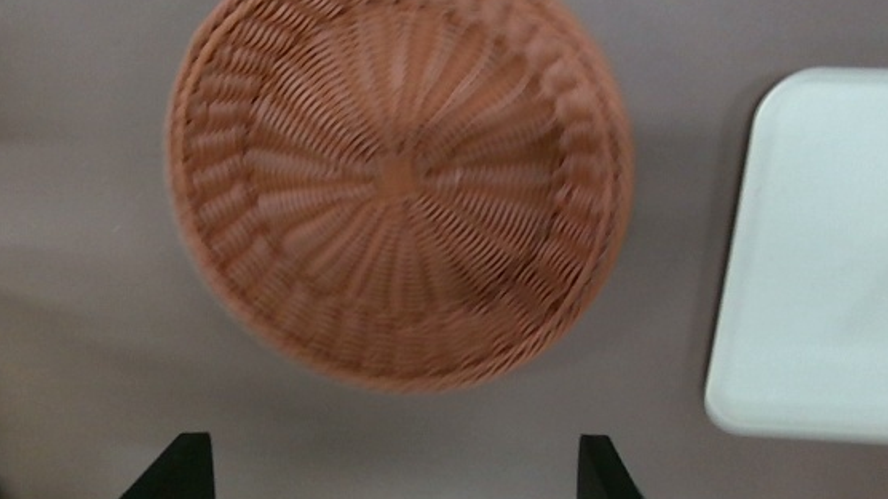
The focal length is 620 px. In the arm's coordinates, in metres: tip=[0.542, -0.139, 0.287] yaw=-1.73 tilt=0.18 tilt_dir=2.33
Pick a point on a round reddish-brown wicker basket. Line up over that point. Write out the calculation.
Round reddish-brown wicker basket: at (401, 155)
Where the gripper would land: (471, 196)
Offset right in the image ~ -0.047 m
Offset up in the image ~ 0.028 m
Image right, in the arm's axes = (cos(yaw), sin(yaw)) = (cos(-1.73), sin(-1.73)) = (-0.159, -0.987)
Image up, in the arm's axes = (-sin(yaw), cos(yaw)) = (0.987, -0.159)
Move = offset right * image right + offset up * image up = -0.047 * (-0.159, -0.987) + 0.028 * (0.987, -0.159) = (0.035, 0.042) m
Target = tip + move = (0.542, -0.139) + (0.035, 0.042) = (0.577, -0.097) m
Length of the move = sqrt(0.035**2 + 0.042**2) = 0.055 m
Lined up before moving (within 0.02 m)? 0.055 >= 0.02, so no
